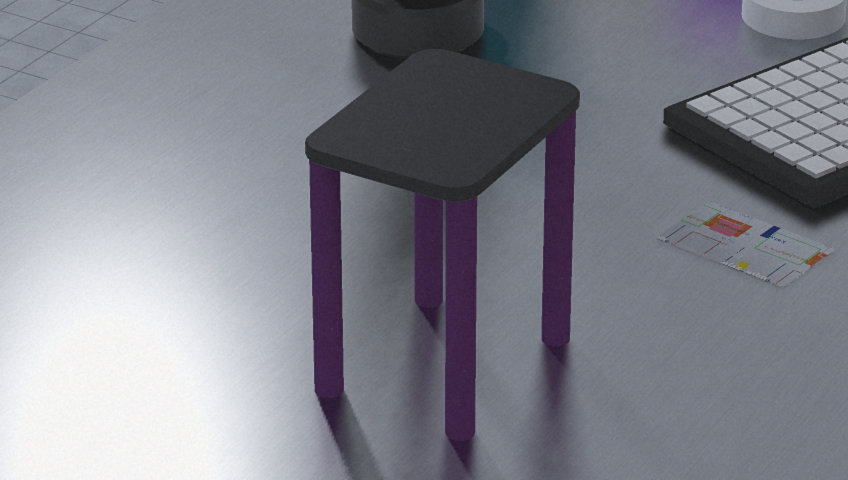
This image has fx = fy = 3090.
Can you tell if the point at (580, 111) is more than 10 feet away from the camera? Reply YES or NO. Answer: NO.
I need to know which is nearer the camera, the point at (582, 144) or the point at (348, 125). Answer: point at (348, 125)
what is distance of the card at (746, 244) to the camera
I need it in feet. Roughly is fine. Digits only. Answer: 6
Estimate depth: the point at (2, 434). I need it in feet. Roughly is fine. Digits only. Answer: 5
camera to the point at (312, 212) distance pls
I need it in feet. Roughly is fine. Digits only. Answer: 5
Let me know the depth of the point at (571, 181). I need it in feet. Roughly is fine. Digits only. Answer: 5
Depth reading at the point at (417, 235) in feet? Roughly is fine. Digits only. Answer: 5
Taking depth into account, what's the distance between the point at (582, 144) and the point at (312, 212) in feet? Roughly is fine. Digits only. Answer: 1
